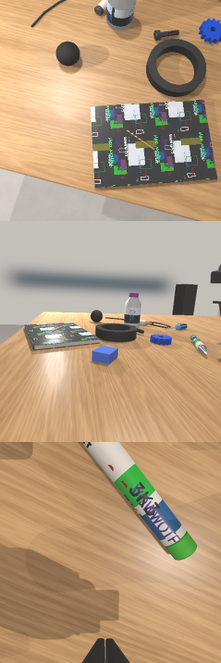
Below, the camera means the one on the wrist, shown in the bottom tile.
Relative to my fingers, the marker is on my right.
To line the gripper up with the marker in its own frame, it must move 0.093m up.
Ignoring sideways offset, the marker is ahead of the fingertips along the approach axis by 0.007m.
